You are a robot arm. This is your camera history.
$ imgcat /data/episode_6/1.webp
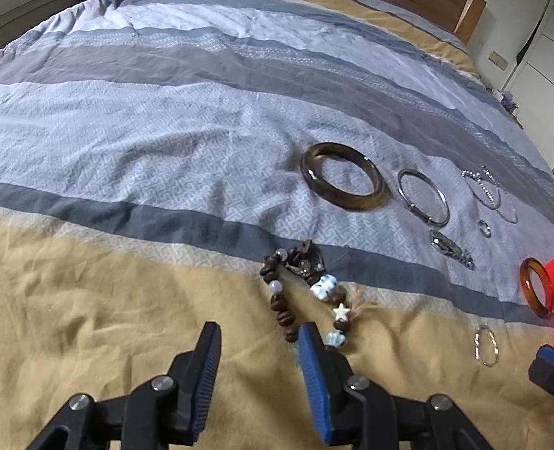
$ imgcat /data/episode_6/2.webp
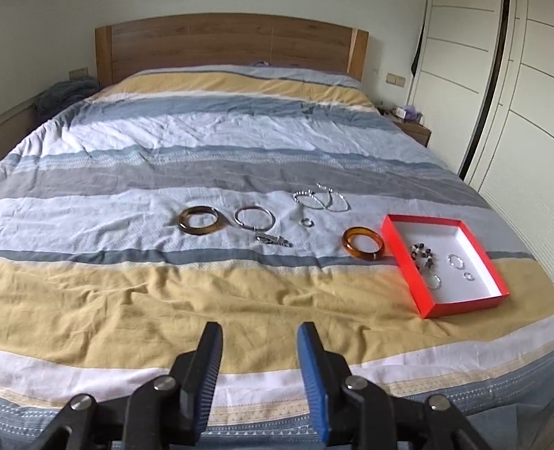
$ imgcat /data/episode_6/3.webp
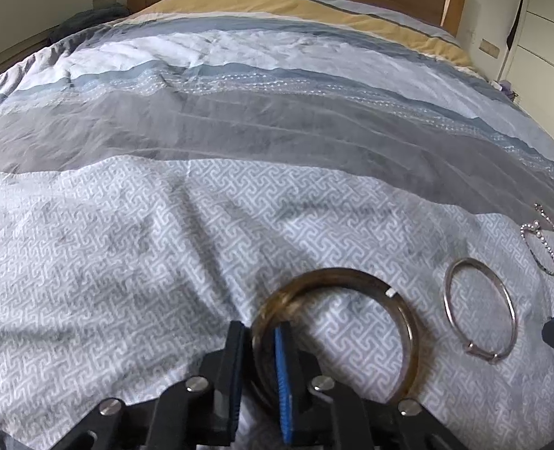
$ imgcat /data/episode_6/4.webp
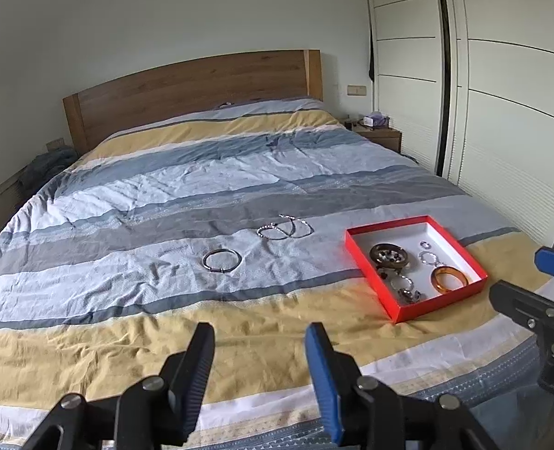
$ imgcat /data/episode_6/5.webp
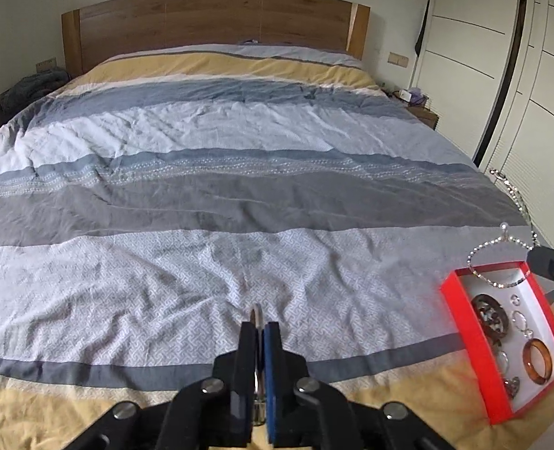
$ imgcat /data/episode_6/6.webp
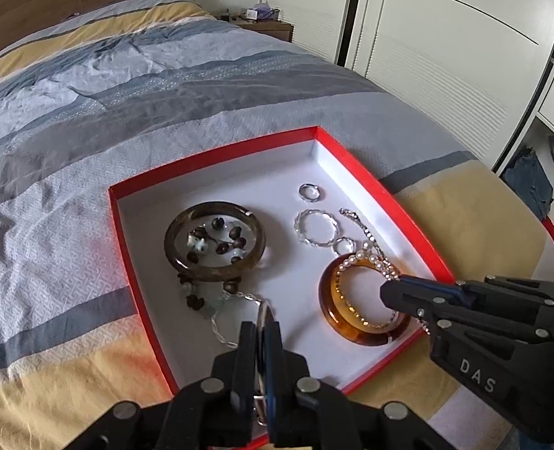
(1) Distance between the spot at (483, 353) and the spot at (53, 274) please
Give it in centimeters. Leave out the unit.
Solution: 28.1
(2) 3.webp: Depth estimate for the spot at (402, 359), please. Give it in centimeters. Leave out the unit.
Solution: 10.4
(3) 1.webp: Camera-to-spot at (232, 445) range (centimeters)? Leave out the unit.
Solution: 10.5
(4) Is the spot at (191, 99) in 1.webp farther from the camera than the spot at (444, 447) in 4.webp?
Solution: Yep.
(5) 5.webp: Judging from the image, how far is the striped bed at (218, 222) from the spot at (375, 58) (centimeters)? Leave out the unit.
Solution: 189.9
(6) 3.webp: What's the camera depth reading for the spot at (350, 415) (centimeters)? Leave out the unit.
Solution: 6.0
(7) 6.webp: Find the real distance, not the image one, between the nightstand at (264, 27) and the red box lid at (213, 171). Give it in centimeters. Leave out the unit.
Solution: 157.4
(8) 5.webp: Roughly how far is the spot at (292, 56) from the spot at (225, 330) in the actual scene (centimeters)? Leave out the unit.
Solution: 140.4
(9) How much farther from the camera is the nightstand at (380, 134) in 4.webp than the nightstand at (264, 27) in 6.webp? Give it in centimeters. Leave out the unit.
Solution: 50.7
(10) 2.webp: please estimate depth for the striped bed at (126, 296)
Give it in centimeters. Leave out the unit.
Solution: 32.6
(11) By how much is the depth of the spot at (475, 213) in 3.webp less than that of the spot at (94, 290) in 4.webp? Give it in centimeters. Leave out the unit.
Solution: 26.4
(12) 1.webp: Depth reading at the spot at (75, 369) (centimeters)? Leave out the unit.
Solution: 10.7
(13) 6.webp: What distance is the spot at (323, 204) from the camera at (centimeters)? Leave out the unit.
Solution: 25.9
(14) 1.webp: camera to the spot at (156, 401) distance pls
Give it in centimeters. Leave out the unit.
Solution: 6.1
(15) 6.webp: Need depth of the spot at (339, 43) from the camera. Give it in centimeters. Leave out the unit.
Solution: 123.7
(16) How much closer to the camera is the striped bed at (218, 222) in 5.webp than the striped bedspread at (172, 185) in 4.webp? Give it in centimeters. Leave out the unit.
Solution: 53.9
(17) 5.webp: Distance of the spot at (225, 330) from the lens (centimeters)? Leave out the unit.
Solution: 25.7
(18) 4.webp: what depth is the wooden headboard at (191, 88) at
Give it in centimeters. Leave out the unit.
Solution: 172.1
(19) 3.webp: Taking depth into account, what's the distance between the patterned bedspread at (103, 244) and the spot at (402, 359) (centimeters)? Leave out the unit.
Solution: 15.2
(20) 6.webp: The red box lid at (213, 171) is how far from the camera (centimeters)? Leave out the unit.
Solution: 24.4
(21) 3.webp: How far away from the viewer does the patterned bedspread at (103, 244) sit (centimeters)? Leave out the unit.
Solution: 12.4
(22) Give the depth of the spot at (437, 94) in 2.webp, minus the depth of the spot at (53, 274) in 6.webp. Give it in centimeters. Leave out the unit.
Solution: 148.5
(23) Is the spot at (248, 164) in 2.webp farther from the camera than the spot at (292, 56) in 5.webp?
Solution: Nope.
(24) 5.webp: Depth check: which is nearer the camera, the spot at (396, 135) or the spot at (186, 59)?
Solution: spot at (396, 135)
